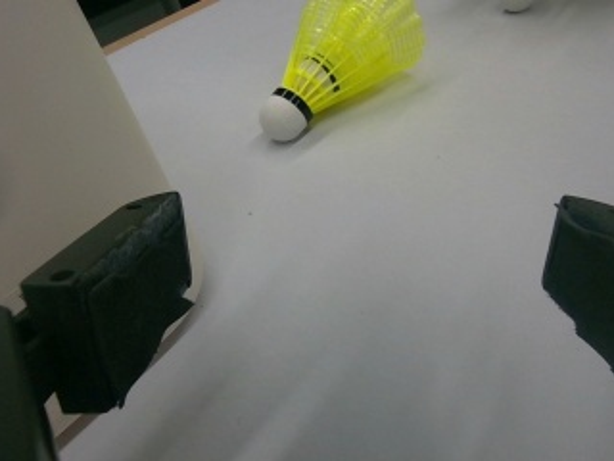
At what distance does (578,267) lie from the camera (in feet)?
0.259

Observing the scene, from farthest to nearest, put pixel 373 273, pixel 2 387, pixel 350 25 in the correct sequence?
pixel 350 25 → pixel 373 273 → pixel 2 387

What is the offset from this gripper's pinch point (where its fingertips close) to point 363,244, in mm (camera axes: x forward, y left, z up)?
(69, -7, -4)

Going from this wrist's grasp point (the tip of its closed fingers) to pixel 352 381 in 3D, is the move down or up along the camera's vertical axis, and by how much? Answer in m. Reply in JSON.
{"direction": "down", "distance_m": 0.048}

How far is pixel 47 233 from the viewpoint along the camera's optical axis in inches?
4.58

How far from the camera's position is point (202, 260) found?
191 mm

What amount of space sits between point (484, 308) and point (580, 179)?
0.284ft

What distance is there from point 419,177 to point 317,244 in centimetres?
6.3

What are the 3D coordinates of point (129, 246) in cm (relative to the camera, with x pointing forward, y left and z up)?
(7.9, 3.3, -0.3)

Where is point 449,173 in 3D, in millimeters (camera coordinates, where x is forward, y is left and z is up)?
(201, -71, 28)

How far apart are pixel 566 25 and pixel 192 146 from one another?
0.279 meters

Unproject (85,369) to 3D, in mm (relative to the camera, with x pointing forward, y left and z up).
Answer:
(72, 37, -23)

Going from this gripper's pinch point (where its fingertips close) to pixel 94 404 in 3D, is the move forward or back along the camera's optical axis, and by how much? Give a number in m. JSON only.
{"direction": "back", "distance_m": 0.037}

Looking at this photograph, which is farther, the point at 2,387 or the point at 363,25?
the point at 363,25

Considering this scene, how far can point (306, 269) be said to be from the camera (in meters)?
0.177

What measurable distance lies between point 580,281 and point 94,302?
0.089m

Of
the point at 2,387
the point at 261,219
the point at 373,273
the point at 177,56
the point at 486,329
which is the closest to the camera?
the point at 2,387

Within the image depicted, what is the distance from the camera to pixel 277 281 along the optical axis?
175 millimetres

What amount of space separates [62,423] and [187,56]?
320mm

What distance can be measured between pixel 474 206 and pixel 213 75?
24.2 cm

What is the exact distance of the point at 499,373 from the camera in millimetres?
129

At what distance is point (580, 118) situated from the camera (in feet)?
0.693

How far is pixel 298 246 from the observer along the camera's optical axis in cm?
18.7

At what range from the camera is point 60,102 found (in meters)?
0.112

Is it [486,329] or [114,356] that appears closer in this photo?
[114,356]

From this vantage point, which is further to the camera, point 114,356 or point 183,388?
point 183,388

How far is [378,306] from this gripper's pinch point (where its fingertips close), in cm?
5.4
